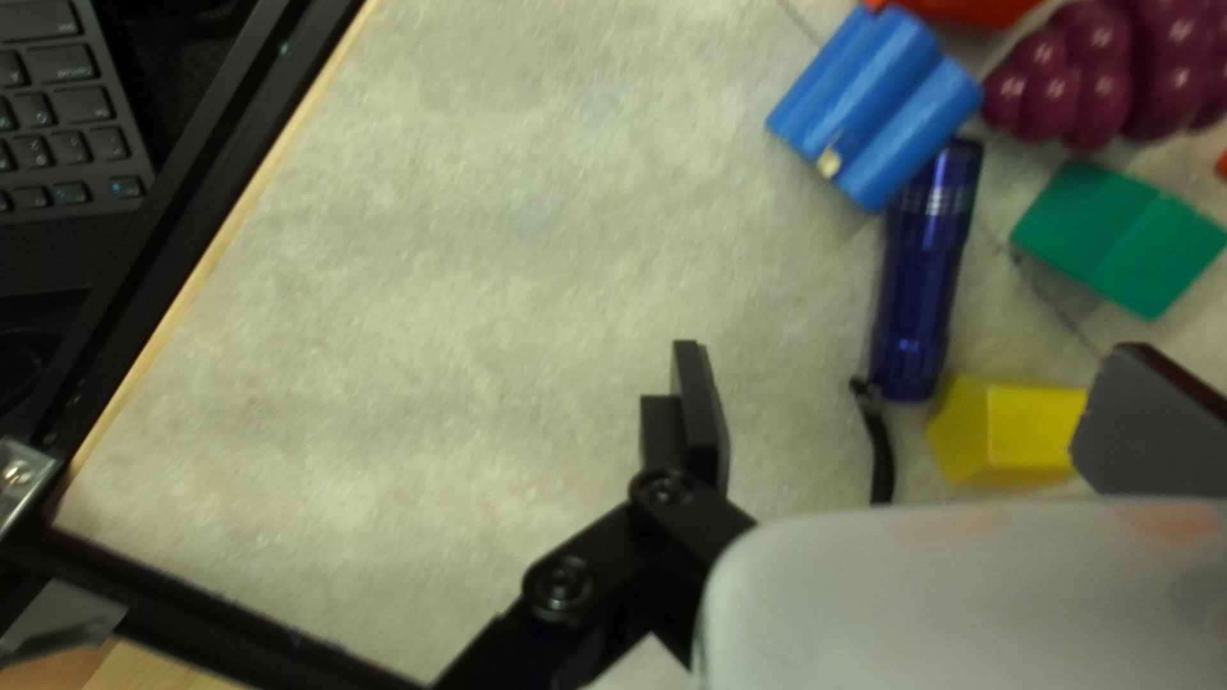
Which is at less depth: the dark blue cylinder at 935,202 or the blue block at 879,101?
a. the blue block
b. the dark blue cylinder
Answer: a
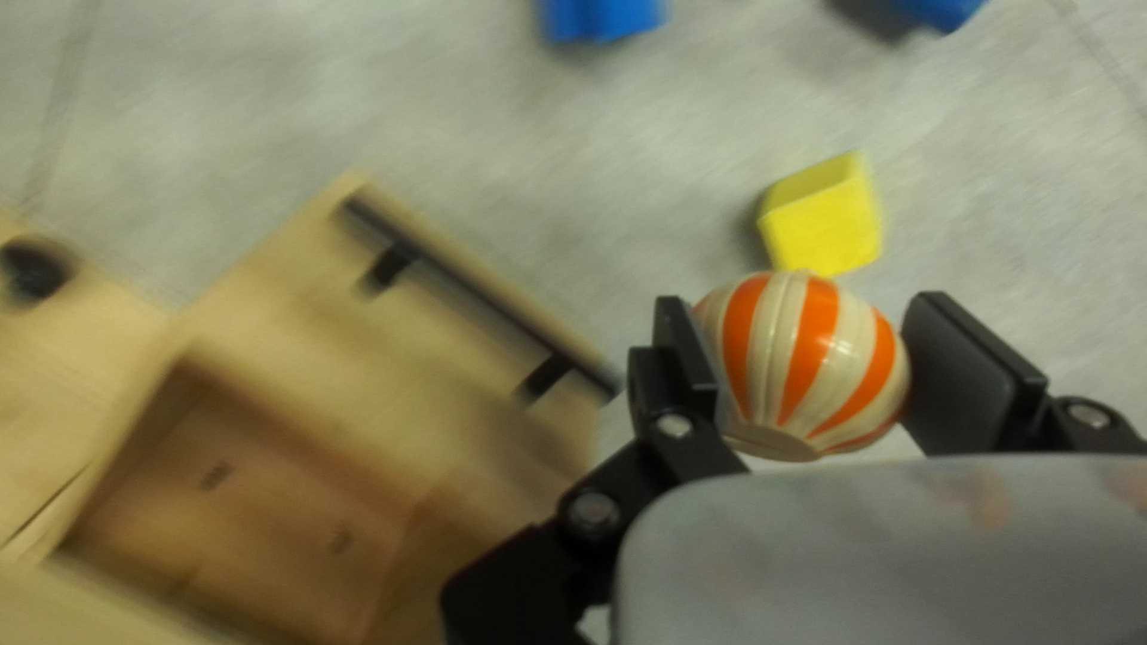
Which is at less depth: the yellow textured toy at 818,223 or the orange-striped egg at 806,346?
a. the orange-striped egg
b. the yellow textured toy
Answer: a
